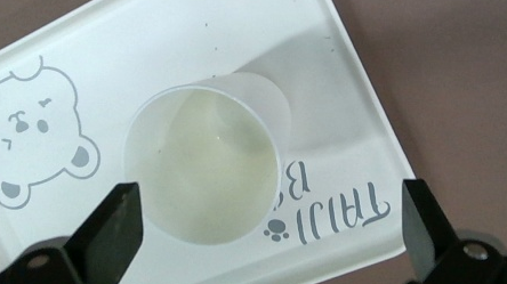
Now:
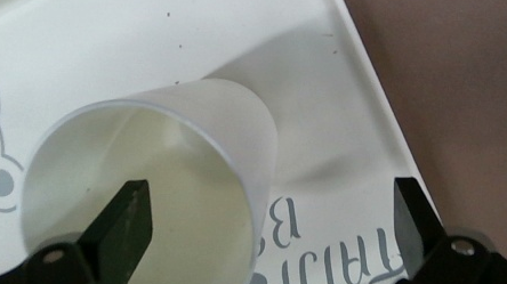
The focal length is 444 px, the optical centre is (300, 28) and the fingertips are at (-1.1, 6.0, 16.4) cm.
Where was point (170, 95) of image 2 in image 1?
[209, 85]
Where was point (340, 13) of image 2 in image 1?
[336, 22]
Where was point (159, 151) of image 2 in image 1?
[202, 128]
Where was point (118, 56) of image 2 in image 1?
[168, 57]
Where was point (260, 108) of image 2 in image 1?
[277, 94]
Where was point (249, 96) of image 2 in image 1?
[269, 85]
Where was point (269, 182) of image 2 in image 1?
[285, 150]
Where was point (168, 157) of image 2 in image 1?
[209, 133]
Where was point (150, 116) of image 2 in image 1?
[197, 101]
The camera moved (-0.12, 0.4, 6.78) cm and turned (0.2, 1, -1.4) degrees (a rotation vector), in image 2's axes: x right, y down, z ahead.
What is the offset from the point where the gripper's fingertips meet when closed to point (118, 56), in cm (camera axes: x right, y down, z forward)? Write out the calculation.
In image 1: (168, 57)
Lens distortion: small
With the camera's turn undone = (168, 57) rotated by (-0.2, -1, 1.4) degrees = (159, 55)
Shift in x = 159 − 118 = 41 px
Pixels from centre = 159 − 300 = -141 px
Depth = (focal length × move right − pixels from centre × move ahead) ÷ shift = (444 × (-0.12) − (-141) × 6.78) ÷ 41 = (-53.28 − (-955.98)) ÷ 41 = 902.7 ÷ 41 = 22.0 cm
Right of the camera = (x − centre x) × depth ÷ focal length = (118 − 300) × 22.0 ÷ 444 = -9.0 cm
Down from the camera = (y − centre y) × depth ÷ focal length = (56 − 28) × 22.0 ÷ 444 = 1.4 cm
From the fingertips = (right, down, depth) − fingertips = (-9.0, 1.4, 22.0) − (-1.1, 6.0, 16.4) = (-7.9, -4.6, 5.6) cm
Between the fingers? no
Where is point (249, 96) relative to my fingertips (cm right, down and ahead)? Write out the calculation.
In image 1: (269, 85)
Lens distortion: small
With the camera's turn undone = (269, 85) rotated by (-0.2, -1, 1.4) degrees = (260, 86)
Shift in x = 260 − 249 = 11 px
Pixels from centre = 260 − 300 = -40 px
Depth = (focal length × move right − pixels from centre × move ahead) ÷ shift = (444 × (-0.12) − (-40) × 6.78) ÷ 11 = (-53.28 − (-271.2)) ÷ 11 = 217.92 ÷ 11 = 19.8 cm
Right of the camera = (x − centre x) × depth ÷ focal length = (249 − 300) × 19.8 ÷ 444 = -2.3 cm
Down from the camera = (y − centre y) × depth ÷ focal length = (96 − 28) × 19.8 ÷ 444 = 3.0 cm
From the fingertips = (right, down, depth) − fingertips = (-2.3, 3.0, 19.8) − (-1.1, 6.0, 16.4) = (-1.2, -3.0, 3.4) cm
Between the fingers? no
